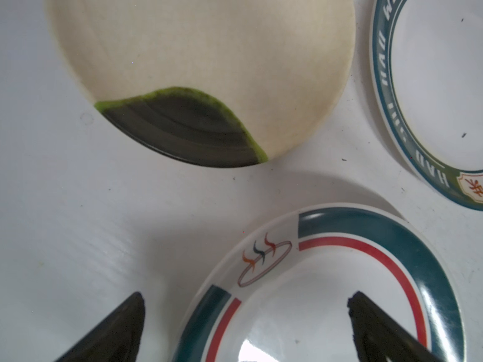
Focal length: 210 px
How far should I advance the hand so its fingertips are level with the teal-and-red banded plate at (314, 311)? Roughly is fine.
21 millimeters
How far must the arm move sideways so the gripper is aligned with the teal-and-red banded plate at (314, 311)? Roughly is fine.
right by 43 millimeters
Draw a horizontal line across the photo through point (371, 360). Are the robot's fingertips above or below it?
above
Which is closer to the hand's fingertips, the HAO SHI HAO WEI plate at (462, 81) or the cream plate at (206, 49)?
the cream plate
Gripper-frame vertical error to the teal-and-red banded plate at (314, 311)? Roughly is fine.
down by 38 millimeters
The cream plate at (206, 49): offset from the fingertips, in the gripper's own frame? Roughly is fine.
left by 22 millimeters / up by 97 millimeters / forward by 73 millimeters
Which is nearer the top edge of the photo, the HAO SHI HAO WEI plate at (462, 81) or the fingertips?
the HAO SHI HAO WEI plate at (462, 81)
